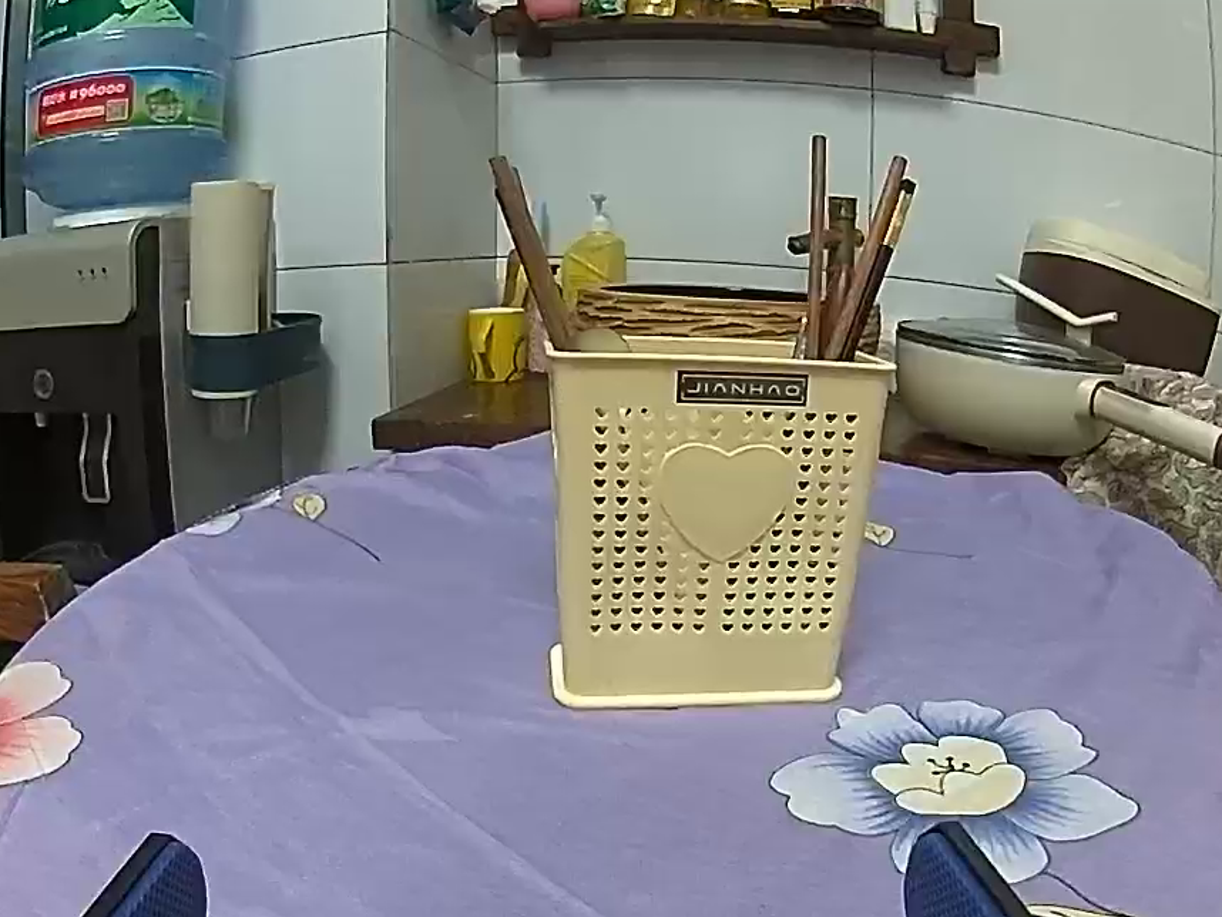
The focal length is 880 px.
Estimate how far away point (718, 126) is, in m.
1.202
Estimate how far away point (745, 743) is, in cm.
35.4
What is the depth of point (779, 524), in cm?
35.5
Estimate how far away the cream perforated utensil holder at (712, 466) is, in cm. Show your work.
Real size ~ 13.1 cm
Opposite edges: (557, 522), (865, 519)
Size in the image = sqrt((865 - 557)**2 + (522 - 519)**2) = 308 px
Distance = focal length * real size / size in the image = 880 * 13.1 / 308 = 37.4 cm
